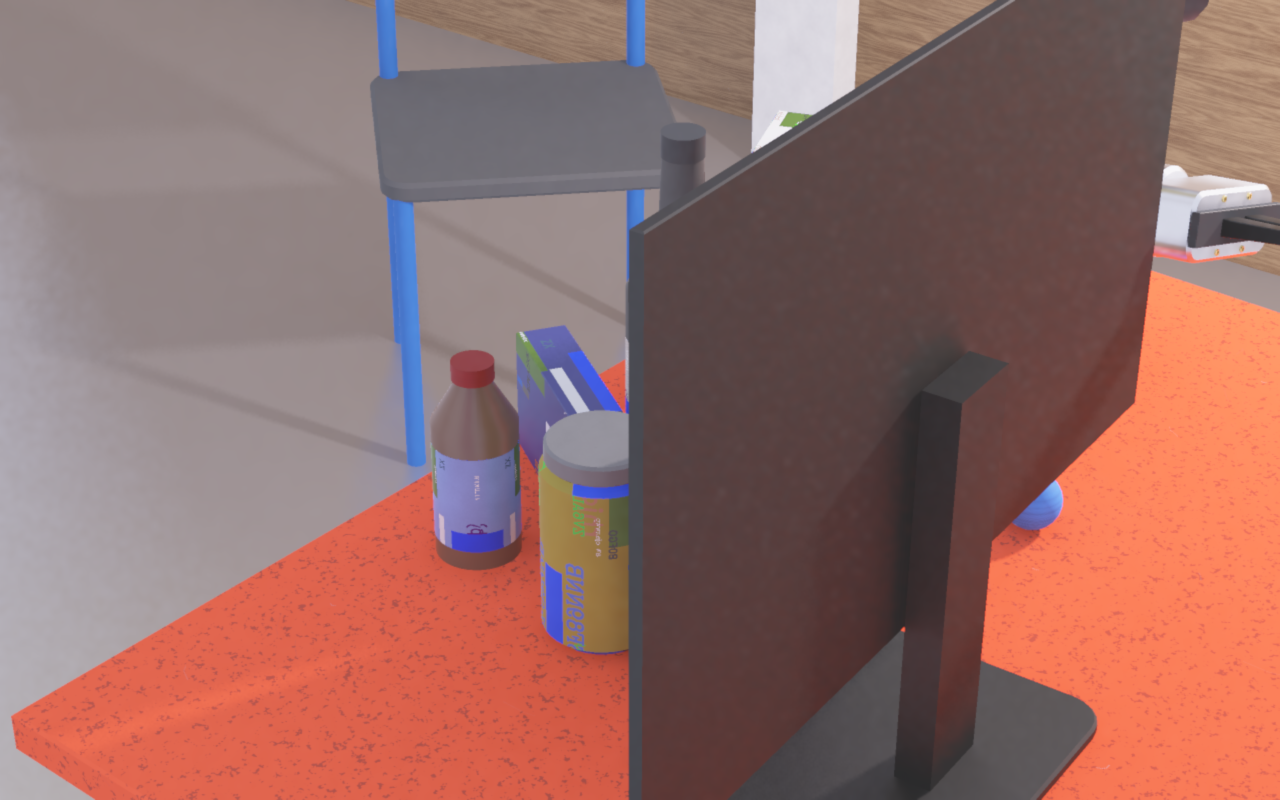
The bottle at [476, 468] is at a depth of 1.60 metres.
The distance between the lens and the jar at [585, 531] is 1.50 metres.
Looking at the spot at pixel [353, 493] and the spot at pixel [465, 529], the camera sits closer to the spot at pixel [465, 529].
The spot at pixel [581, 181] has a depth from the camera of 3.29 metres.
